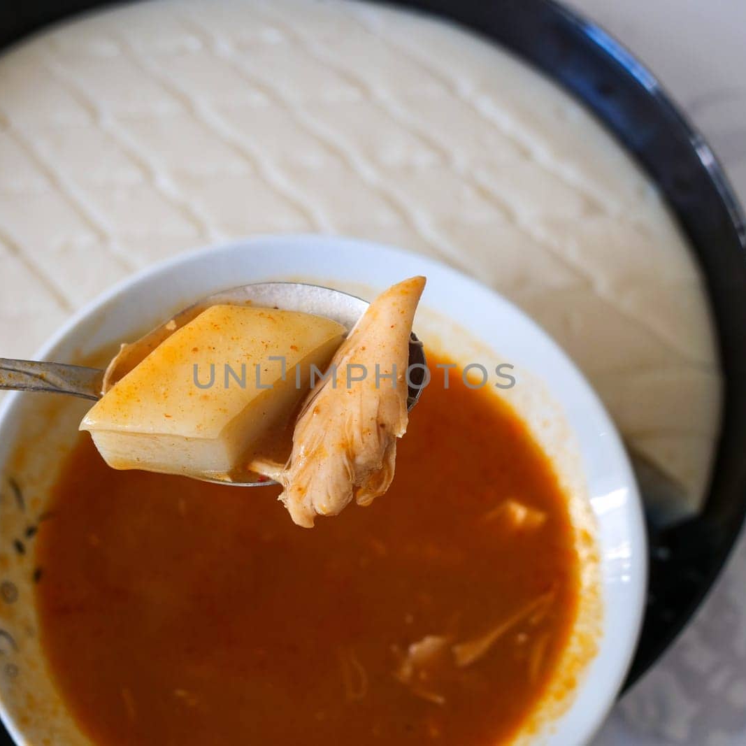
Q1. Check whether the distance from the camera to the shredded chicken piece located at [352, 414] is below 0.1 meters. True or false?
A1. False.

Q2. Determine whether point [88, 243] or point [188, 621] is closer to the camera.
A2. Point [188, 621].

Q3. Depth estimate for point [165, 628], please. A rough figure will do.
A3. 0.26 meters.

Q4. Along the viewing direction, how far away is point [203, 596]? A rough figure will do.
A4. 0.26 meters.

